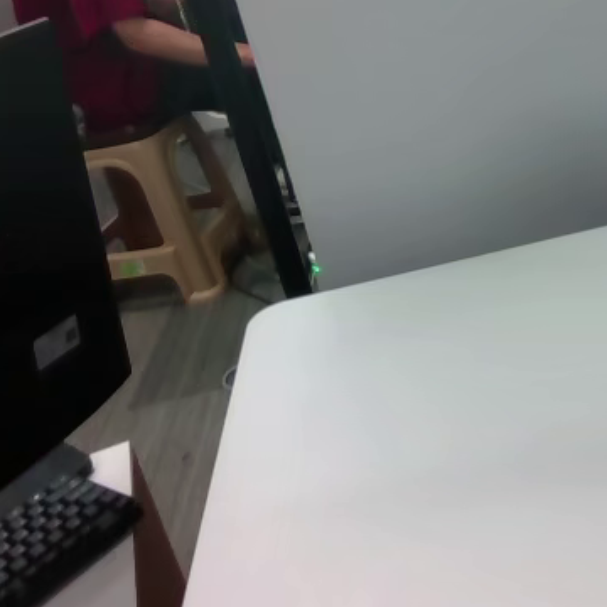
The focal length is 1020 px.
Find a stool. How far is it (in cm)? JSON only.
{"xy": [176, 250], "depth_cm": 242.3}
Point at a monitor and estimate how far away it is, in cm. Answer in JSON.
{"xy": [14, 353], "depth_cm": 83.5}
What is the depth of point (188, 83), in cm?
246.0
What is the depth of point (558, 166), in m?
0.884
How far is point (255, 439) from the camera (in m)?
0.639
